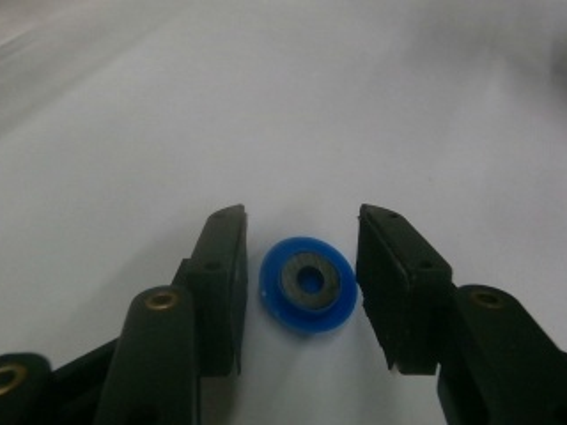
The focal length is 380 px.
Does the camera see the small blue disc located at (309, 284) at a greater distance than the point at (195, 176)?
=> No
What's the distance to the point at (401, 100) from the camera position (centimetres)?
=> 18.1
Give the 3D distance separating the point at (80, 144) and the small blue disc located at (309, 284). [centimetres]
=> 9.0
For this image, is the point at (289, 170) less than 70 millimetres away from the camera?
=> No
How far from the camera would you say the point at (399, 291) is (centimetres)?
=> 7.3
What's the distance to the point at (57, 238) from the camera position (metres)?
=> 0.106
